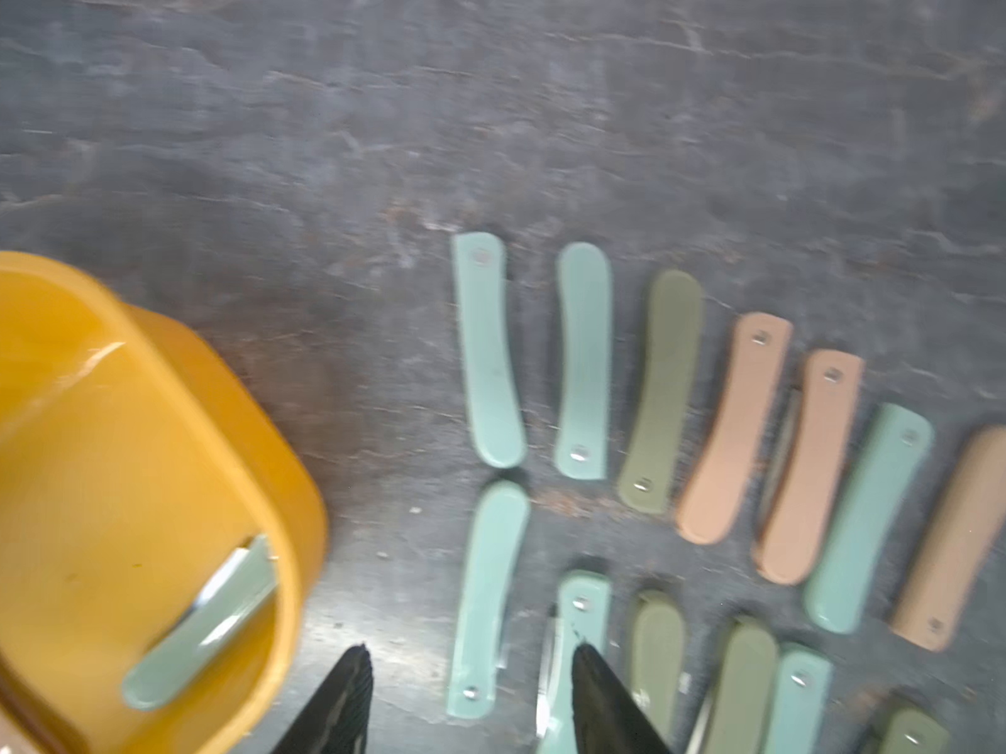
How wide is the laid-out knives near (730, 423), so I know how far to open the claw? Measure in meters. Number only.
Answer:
0.022
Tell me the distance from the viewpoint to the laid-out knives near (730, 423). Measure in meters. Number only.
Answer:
0.189
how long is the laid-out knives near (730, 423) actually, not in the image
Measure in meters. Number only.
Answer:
0.101
